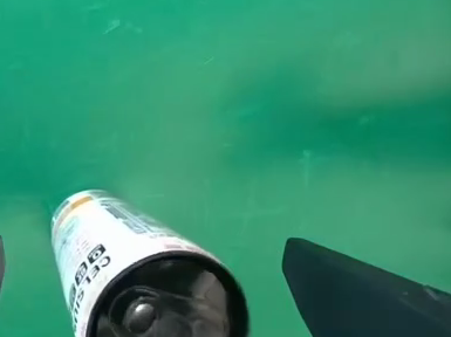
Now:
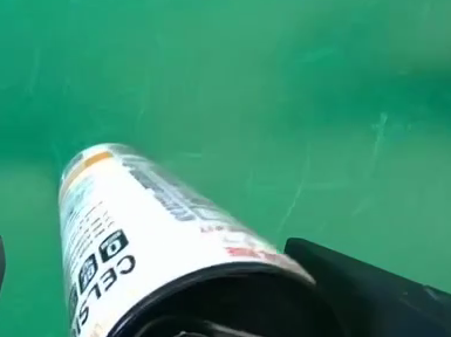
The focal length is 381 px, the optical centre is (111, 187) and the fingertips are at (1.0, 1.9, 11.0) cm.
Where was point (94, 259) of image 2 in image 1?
[84, 264]
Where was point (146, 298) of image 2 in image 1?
[118, 274]
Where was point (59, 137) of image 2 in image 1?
[48, 188]
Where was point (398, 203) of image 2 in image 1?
[329, 222]
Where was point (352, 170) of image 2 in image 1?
[286, 198]
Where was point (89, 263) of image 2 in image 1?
[81, 267]
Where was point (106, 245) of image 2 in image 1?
[91, 254]
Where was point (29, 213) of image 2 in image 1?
[27, 252]
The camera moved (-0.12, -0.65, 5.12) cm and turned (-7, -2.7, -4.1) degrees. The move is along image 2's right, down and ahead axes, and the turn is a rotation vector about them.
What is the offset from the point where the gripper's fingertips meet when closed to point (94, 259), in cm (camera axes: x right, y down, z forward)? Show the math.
Same point in image 1: (84, 264)
Lens distortion: small
Without the rotation = (84, 264) rotated by (7, 2.7, 4.1) degrees = (99, 215)
Parallax in y = 215 − 259 = -44 px
Pixels from centre = 215 − 187 = 28 px
Depth = (focal length × move down − pixels from centre × move ahead) / parallax = (381 × (-0.65) − 28 × 5.12) / (-44) = (-247.65 − 143.36) / (-44) = -391.01 / (-44) = 8.9 cm
Right of the camera = (x − centre x) × depth / focal length = (94 − 111) × 8.9 / 381 = -0.4 cm
Down from the camera = (y − centre y) × depth / focal length = (259 − 187) × 8.9 / 381 = 1.7 cm
Offset = (right, down, depth) − fingertips = (-0.4, 1.7, 8.9) − (1.0, 1.9, 11.0) = (-1.4, -0.2, -2.1) cm
Between the fingers? yes
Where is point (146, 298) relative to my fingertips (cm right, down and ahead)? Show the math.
Same point in image 1: (118, 274)
Lens distortion: small
Without the rotation = (118, 274) rotated by (7, 2.7, 4.1) degrees = (131, 227)
Parallax in y = 227 − 298 = -71 px
Pixels from centre = 227 − 187 = 40 px
Depth = (focal length × move down − pixels from centre × move ahead) / parallax = (381 × (-0.65) − 40 × 5.12) / (-71) = (-247.65 − 204.8) / (-71) = -452.45 / (-71) = 6.4 cm
Right of the camera = (x − centre x) × depth / focal length = (146 − 111) × 6.4 / 381 = 0.6 cm
Down from the camera = (y − centre y) × depth / focal length = (298 − 187) × 6.4 / 381 = 1.9 cm
Offset = (right, down, depth) − fingertips = (0.6, 1.9, 6.4) − (1.0, 1.9, 11.0) = (-0.4, 0.0, -4.6) cm
Between the fingers? maybe
